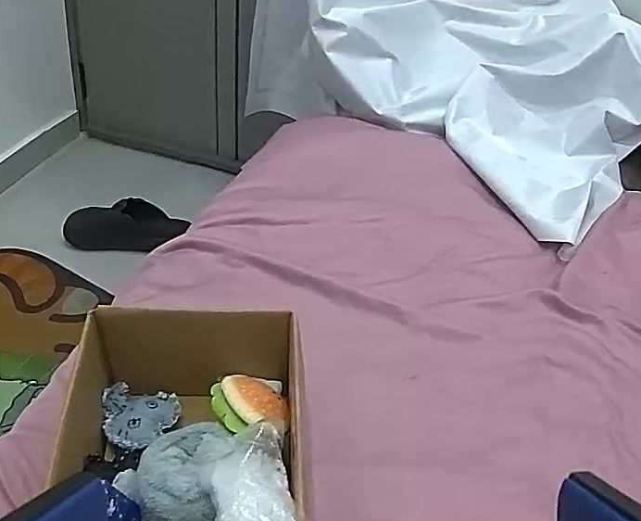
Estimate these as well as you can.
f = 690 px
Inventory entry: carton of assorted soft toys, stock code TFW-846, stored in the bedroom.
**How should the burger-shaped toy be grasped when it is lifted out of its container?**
It should be gripped gently around its sides and lifted straight up, clear of the neighbouring items.

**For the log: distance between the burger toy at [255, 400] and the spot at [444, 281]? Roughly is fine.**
29 cm

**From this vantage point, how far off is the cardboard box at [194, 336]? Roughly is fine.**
52 cm

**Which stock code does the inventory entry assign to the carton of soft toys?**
The inventory entry assigns it the stock code TFW-846.

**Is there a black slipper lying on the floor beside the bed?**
Yes, a black slipper is lying on the floor beside the bed.

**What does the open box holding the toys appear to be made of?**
The box appears to be made of brown cardboard.

